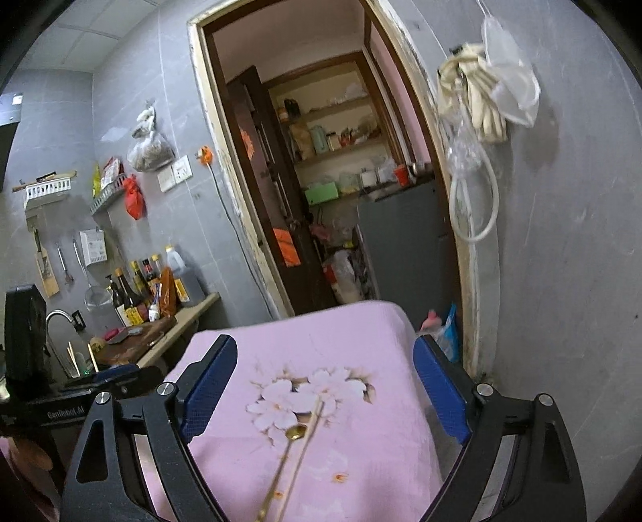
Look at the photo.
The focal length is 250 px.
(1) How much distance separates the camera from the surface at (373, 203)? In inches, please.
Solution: 42.1 inches
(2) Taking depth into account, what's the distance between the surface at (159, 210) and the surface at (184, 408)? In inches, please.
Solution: 40.4 inches
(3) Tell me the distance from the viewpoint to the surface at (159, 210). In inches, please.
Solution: 32.6 inches
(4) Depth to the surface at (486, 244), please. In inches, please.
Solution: 27.4 inches
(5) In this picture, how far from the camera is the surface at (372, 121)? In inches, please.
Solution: 68.8 inches
